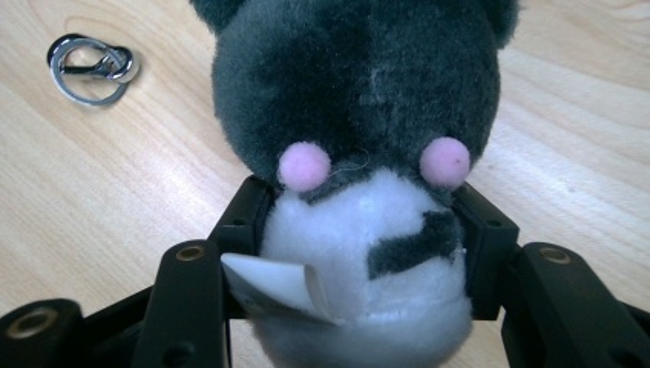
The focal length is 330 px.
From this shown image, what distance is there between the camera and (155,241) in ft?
0.505

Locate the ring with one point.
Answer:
(91, 68)

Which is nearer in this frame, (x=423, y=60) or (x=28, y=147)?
(x=423, y=60)

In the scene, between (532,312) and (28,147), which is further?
(28,147)

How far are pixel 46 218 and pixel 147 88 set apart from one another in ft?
0.265

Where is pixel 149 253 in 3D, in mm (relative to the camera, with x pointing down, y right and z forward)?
(32, -81, 153)

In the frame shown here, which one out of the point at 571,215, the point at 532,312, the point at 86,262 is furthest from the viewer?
the point at 86,262

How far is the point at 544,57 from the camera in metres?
0.143

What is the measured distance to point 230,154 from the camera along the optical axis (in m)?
0.155

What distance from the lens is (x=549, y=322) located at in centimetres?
5.5

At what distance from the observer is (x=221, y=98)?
0.079 metres

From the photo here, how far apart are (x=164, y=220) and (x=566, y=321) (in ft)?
0.499

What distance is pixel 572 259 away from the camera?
0.068 m

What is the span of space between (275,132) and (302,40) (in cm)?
2.1

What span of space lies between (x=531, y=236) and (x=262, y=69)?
0.126m

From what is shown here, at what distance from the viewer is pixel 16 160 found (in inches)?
6.61

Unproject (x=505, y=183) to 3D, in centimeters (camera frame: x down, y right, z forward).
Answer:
(0.0, 7.6, 13.9)

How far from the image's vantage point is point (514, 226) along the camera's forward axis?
2.98 inches
